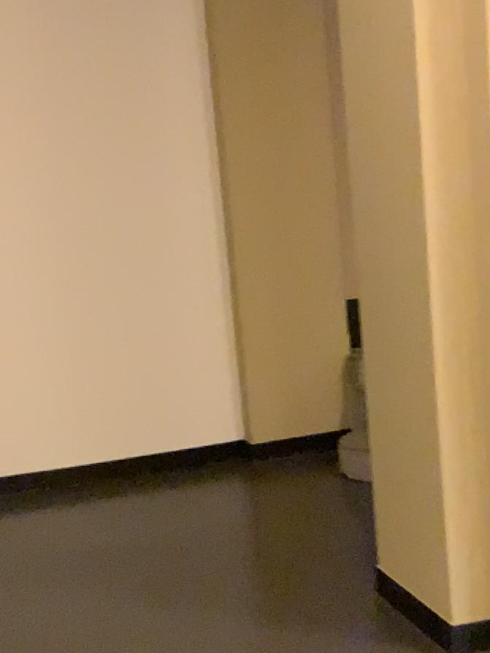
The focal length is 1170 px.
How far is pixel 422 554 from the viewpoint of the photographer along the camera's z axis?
345 centimetres

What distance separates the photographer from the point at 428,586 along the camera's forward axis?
3.45 meters

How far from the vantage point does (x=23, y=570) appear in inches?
170

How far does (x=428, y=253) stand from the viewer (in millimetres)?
3209

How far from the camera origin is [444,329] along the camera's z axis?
320 centimetres

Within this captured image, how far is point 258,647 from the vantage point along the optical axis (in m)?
3.48

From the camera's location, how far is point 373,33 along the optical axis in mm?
3294
